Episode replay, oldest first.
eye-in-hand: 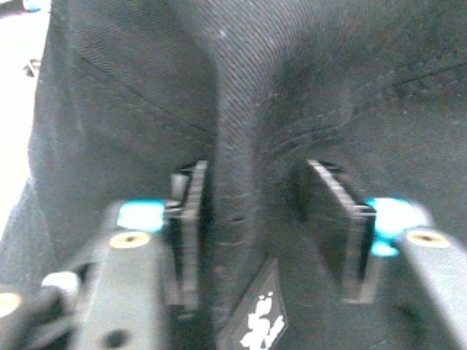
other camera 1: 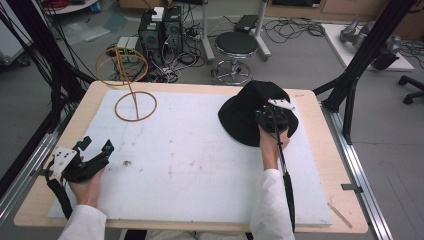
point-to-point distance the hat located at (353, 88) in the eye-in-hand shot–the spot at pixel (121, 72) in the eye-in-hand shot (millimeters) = 73
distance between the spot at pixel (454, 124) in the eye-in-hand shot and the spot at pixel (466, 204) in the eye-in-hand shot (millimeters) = 32
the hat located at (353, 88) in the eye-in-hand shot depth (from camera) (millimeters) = 98
